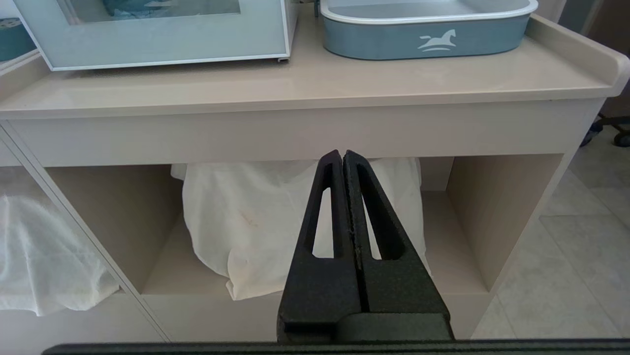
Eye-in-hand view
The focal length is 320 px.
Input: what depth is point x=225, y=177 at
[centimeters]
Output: 63.7 cm
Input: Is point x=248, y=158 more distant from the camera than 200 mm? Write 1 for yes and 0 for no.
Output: 1
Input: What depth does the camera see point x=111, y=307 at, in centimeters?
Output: 79.2 cm
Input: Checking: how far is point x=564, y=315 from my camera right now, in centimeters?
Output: 105.5 cm
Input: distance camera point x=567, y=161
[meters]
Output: 0.481 m
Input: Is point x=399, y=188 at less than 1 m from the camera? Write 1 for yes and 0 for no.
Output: 1
